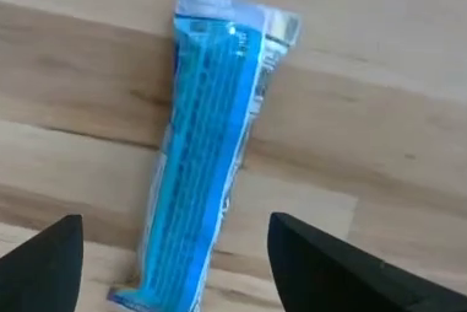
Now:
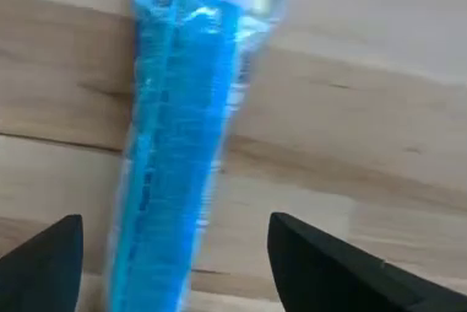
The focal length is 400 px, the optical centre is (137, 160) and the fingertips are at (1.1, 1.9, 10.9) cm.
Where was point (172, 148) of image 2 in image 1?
[200, 147]
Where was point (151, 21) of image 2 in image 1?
[188, 43]
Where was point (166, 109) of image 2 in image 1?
[196, 115]
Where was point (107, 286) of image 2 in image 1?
[142, 259]
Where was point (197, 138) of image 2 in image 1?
[222, 139]
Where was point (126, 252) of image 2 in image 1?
[159, 231]
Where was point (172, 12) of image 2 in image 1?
[205, 36]
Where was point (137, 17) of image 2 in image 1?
[177, 39]
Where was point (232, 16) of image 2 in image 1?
[255, 40]
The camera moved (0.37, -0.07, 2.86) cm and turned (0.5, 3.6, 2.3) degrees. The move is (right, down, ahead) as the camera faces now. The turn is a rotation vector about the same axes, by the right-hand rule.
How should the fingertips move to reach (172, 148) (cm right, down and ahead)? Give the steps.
Match in image 1: (200, 147)
Lens distortion: small
Without the rotation = (200, 147) rotated by (-0.5, -3.6, -2.3) degrees = (174, 149)
Shift in x = 174 − 172 = 2 px, too small to triangulate
Estimated depth ≈ 11.7 cm
Right of the camera = (x − centre x) × depth / focal length = (172 − 137) × 11.7 / 400 = 1.0 cm
Down from the camera = (y − centre y) × depth / focal length = (148 − 160) × 11.7 / 400 = -0.4 cm
From the fingertips = (right, down, depth) − fingertips = (1.0, -0.4, 11.7) − (1.1, 1.9, 10.9) = (-0.1, -2.3, 0.8) cm
Would the fingertips close on that exact spot? no
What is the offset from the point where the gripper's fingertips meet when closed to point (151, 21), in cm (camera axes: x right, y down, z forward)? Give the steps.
Match in image 1: (188, 43)
Lens distortion: small
Without the rotation = (188, 43) rotated by (-0.5, -3.6, -2.3) degrees = (158, 46)
Shift in y = 46 − 21 = 25 px
Pixels from centre = 46 − 160 = -114 px
Depth = (focal length × move down − pixels from centre × move ahead) / shift = (400 × (-0.07) − (-114) × 2.86) / 25 = (-28 − (-326.04)) / 25 = 298.04 / 25 = 11.9 cm
Right of the camera = (x − centre x) × depth / focal length = (151 − 137) × 11.9 / 400 = 0.4 cm
Down from the camera = (y − centre y) × depth / focal length = (21 − 160) × 11.9 / 400 = -4.1 cm
From the fingertips = (right, down, depth) − fingertips = (0.4, -4.1, 11.9) − (1.1, 1.9, 10.9) = (-0.7, -6.0, 1.0) cm
Would the fingertips close on that exact spot? no
